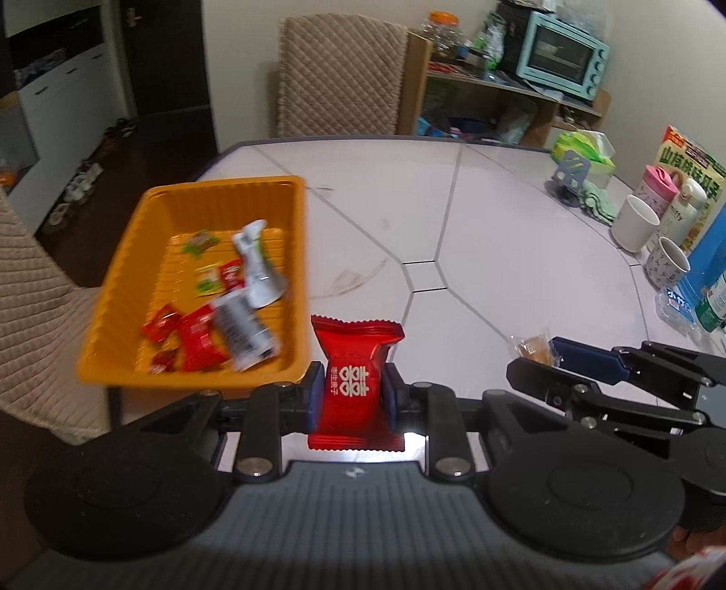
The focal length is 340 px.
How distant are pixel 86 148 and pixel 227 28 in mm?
1716

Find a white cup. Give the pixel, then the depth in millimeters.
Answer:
[635,223], 448 millimeters

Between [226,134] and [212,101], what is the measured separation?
178mm

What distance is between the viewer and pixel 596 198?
0.53 m

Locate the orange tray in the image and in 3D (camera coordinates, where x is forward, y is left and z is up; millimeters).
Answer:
[227, 184], at (394, 161, 130)

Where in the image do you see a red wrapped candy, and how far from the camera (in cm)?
(356, 363), 14.6 cm

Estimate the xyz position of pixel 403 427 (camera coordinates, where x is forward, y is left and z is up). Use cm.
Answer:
(10.0, -1.6, -4.5)

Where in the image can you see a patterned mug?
(669, 268)

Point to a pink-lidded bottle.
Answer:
(658, 186)

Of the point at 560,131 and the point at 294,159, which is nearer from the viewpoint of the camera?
the point at 294,159

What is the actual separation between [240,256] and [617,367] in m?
0.39

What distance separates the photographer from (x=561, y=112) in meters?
1.12

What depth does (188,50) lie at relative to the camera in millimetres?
2011

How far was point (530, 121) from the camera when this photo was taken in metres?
1.16

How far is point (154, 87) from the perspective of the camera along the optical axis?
7.250 ft

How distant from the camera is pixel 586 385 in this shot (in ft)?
0.41

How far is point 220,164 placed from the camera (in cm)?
54.9

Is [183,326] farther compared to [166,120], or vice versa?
[166,120]

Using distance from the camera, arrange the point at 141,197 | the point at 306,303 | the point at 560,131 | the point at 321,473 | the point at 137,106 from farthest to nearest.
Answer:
the point at 137,106
the point at 141,197
the point at 560,131
the point at 306,303
the point at 321,473

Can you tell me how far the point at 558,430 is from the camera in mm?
71

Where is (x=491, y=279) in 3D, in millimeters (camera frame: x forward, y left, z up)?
(417, -179, 10)

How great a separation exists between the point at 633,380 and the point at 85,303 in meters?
1.06

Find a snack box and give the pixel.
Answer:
(690, 168)
